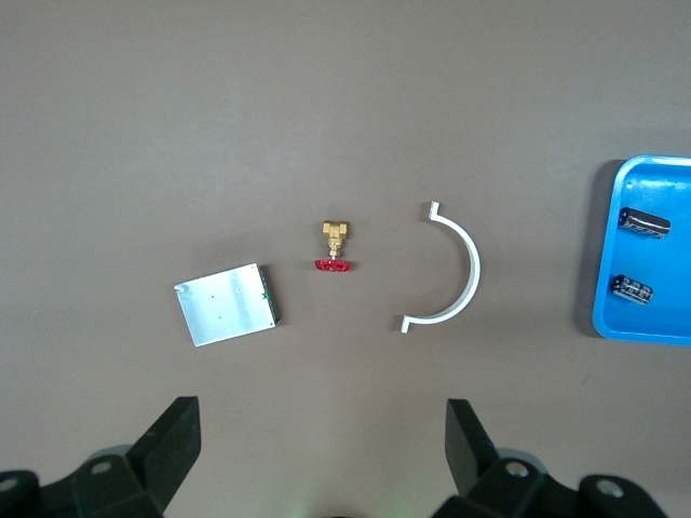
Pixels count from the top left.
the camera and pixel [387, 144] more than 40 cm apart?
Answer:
Yes.
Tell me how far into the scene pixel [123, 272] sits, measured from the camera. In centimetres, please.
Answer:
65.5 cm.
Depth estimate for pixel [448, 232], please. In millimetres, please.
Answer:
623 mm.
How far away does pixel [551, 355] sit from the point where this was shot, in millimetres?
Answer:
643 mm.
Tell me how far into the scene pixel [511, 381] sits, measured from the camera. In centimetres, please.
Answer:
65.2 cm.
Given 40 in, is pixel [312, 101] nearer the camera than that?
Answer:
Yes.
